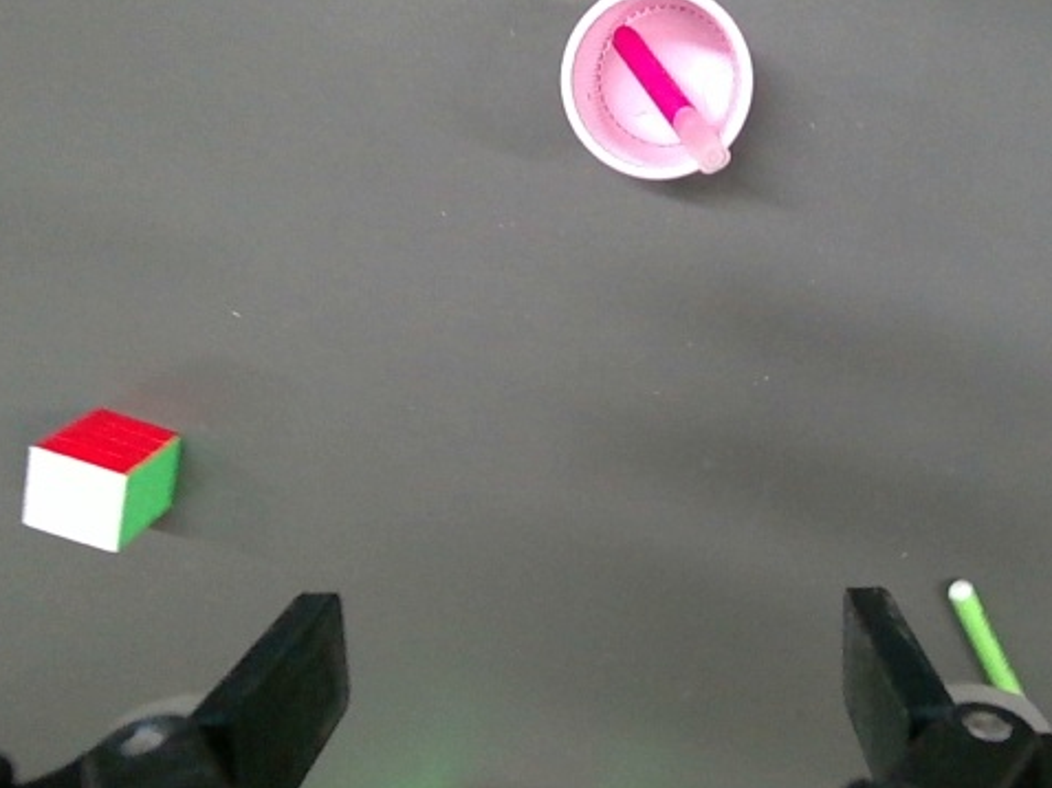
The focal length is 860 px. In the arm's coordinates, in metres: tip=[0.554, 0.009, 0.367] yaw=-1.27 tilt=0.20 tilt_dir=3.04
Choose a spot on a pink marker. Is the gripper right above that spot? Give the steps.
Pink marker: at (696, 133)
Going straight down, the gripper lands at: (680, 264)
Gap right in the image ≈ 0.013 m
Gap up in the image ≈ 0.083 m
Image right, in the arm's axes = (cos(yaw), sin(yaw)) = (cos(-1.27), sin(-1.27)) = (0.296, -0.955)
Image up, in the arm's axes = (-sin(yaw), cos(yaw)) = (0.955, 0.296)
Move = gap right × image right + gap up × image up = 0.013 × (0.296, -0.955) + 0.083 × (0.955, 0.296) = (0.083, 0.012) m
Goal = tip + move = (0.554, 0.009) + (0.083, 0.012) = (0.637, 0.021) m
Length of the move = √(0.083² + 0.012²) = 0.084 m
Lined up (within 0.02 m)? 0.084 ≥ 0.02, so no
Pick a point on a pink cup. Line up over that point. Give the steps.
Pink cup: at (692, 34)
Going straight down, the gripper lands at: (680, 264)
Gap right in the image ≈ 0.010 m
Gap up in the image ≈ 0.132 m
Image right, in the arm's axes = (cos(yaw), sin(yaw)) = (cos(-1.27), sin(-1.27)) = (0.296, -0.955)
Image up, in the arm's axes = (-sin(yaw), cos(yaw)) = (0.955, 0.296)
Move = gap right × image right + gap up × image up = 0.010 × (0.296, -0.955) + 0.132 × (0.955, 0.296) = (0.129, 0.030) m
Goal = tip + move = (0.554, 0.009) + (0.129, 0.030) = (0.683, 0.039) m
Length of the move = √(0.129² + 0.030²) = 0.132 m
Lined up already (within 0.02 m)? 0.132 ≥ 0.02, so no
